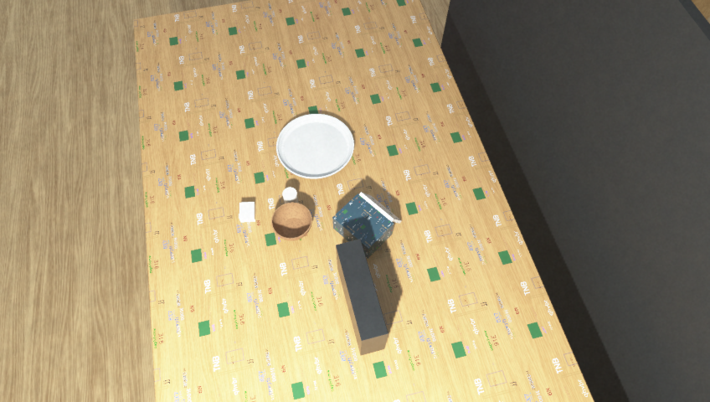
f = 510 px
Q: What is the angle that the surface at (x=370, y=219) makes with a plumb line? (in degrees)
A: 90
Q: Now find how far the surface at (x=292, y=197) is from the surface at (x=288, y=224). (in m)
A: 0.064
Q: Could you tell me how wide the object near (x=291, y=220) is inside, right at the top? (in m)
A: 0.088
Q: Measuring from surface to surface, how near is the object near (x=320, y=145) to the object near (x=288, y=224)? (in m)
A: 0.089
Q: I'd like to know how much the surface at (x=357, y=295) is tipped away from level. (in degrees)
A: 0
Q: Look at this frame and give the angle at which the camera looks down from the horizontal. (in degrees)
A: 62
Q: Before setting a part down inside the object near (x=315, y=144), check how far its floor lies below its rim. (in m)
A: 0.013
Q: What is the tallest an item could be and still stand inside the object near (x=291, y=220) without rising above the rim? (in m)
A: 0.038
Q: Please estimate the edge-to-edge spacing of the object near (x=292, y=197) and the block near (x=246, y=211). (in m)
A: 0.069
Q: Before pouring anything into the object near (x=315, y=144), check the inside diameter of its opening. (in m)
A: 0.190
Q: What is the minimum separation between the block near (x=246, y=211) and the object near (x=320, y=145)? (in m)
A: 0.117
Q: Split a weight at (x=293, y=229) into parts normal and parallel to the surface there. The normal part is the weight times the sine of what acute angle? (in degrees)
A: 90
